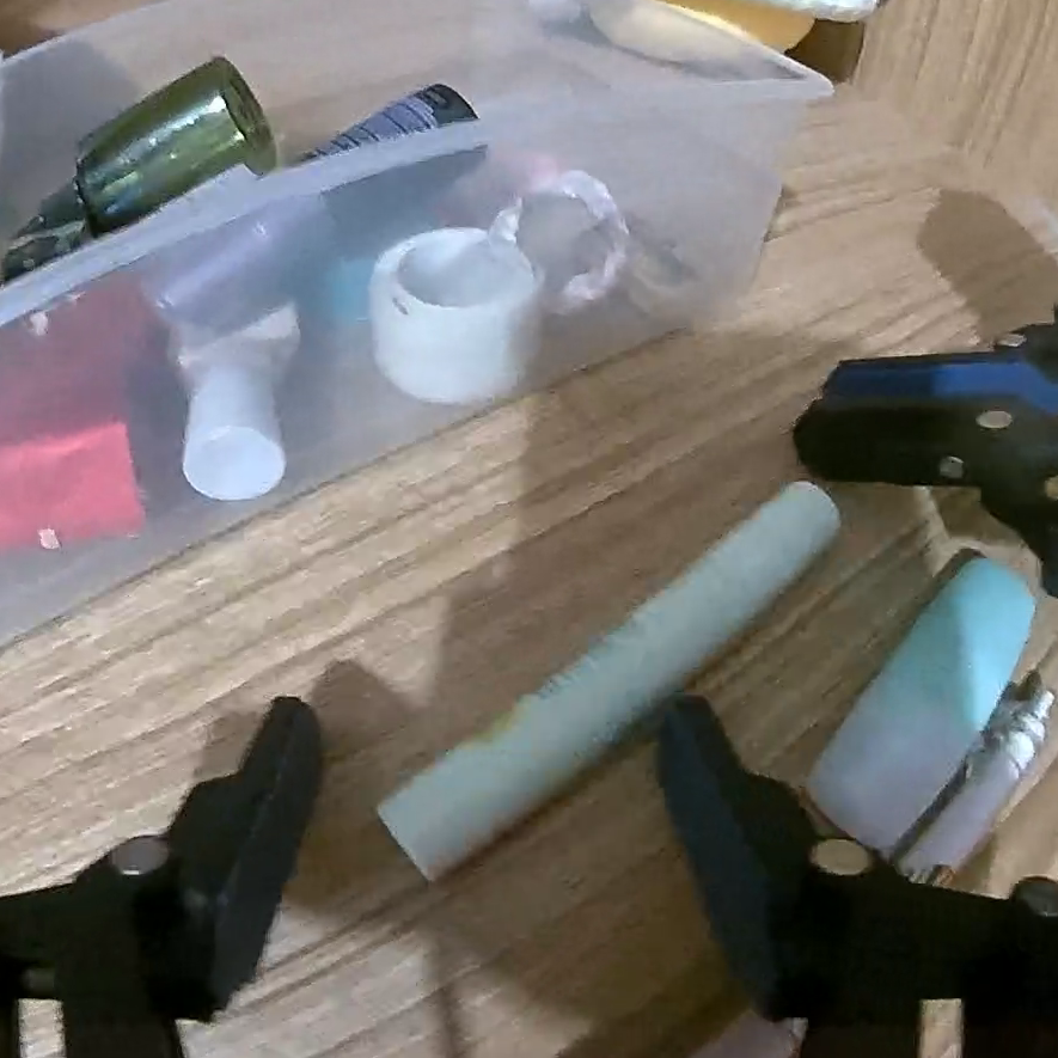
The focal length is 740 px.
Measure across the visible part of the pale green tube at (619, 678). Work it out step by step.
Real size: about 1.5 cm
Endpoints: (594, 646), (647, 713)
Size in pixels = sqrt((647 - 594)^2 + (713 - 646)^2) = 85 px
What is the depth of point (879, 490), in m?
0.161
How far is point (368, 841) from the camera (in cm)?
11.5
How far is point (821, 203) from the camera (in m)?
0.240
